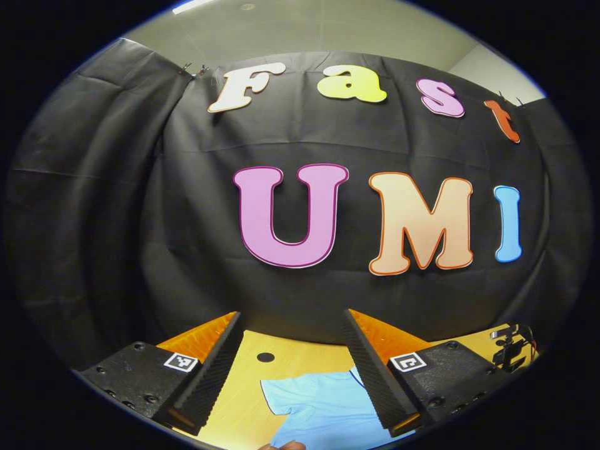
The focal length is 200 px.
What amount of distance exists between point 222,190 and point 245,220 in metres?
0.111

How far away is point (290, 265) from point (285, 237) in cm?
7.6

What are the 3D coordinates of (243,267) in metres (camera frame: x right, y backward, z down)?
(-0.143, -0.480, 0.121)

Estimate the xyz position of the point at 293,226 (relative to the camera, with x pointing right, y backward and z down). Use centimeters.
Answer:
(-1.5, -45.4, 0.4)

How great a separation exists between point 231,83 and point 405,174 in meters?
0.684

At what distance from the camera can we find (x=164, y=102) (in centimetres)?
46.9

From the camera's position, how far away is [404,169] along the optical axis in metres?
0.418

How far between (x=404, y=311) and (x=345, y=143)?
0.513 m

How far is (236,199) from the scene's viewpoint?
1.553 ft

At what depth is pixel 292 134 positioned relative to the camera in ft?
1.520

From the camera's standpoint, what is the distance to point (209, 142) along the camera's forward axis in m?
0.500

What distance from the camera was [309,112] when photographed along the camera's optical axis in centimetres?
46.8

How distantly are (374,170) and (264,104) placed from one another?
0.389 m

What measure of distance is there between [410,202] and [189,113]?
0.757 meters

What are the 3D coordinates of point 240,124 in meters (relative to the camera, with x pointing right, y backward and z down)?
(-0.170, -0.490, -0.332)

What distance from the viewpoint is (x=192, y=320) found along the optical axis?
1.749 feet

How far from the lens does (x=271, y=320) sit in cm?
50.7

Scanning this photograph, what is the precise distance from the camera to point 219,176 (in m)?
0.484
